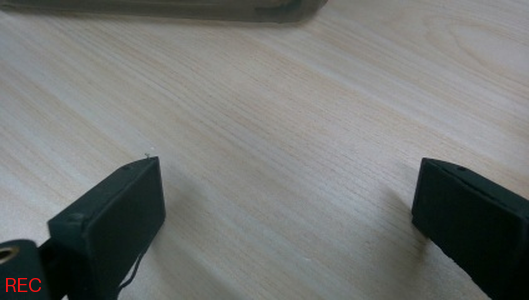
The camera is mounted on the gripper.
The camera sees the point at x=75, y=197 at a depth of 10.2 cm.
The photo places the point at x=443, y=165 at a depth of 7.7 cm.
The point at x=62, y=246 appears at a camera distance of 5.3 cm.
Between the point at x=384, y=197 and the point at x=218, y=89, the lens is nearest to the point at x=384, y=197.
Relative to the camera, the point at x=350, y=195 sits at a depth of 10.2 cm.
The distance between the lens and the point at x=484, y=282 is 6.3 cm.
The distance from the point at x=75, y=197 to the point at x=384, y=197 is 11.7 cm.
